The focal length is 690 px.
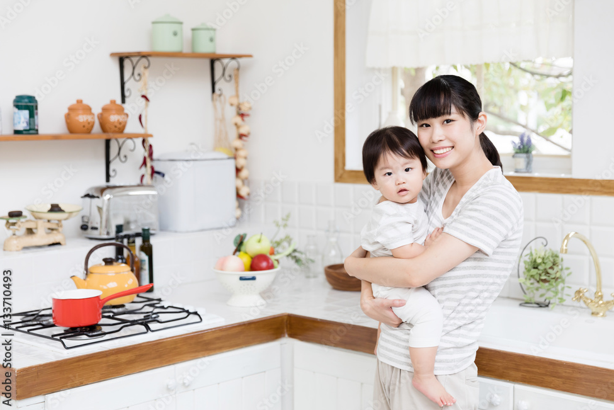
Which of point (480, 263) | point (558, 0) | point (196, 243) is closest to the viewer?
point (480, 263)

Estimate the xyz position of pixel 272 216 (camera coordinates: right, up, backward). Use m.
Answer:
(-0.16, -0.06, -3.23)

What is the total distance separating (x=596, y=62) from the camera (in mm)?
2265

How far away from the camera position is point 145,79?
2.94 meters

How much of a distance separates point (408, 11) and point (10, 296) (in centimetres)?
185

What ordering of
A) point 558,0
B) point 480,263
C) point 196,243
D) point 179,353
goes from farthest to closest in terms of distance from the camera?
point 196,243
point 558,0
point 179,353
point 480,263

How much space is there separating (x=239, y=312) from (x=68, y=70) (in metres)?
1.21

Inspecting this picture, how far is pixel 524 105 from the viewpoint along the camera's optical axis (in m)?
2.79

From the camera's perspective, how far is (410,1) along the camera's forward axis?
279cm

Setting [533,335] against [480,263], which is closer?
[480,263]

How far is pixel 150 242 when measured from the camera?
272 centimetres

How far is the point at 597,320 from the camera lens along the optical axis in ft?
7.17

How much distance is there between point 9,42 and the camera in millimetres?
2557

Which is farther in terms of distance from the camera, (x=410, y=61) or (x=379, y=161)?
(x=410, y=61)

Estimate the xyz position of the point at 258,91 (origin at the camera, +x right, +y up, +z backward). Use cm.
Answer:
(-23, 54, -325)

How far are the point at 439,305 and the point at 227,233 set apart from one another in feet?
5.19

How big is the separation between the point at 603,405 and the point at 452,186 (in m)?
0.65

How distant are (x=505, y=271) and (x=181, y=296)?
4.51 ft

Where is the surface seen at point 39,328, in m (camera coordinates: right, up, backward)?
(-0.79, -0.36, -2.03)

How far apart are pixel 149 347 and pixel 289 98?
1507 mm

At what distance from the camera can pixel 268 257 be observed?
2.48m

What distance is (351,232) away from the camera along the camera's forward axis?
2.94 metres

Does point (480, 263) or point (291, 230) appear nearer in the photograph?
point (480, 263)
